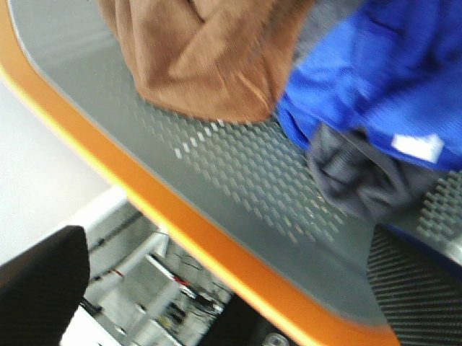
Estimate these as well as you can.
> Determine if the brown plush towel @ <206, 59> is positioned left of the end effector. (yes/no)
yes
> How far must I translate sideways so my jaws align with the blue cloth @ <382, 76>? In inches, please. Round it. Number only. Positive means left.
-4
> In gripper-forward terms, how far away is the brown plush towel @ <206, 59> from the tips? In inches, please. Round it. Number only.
7
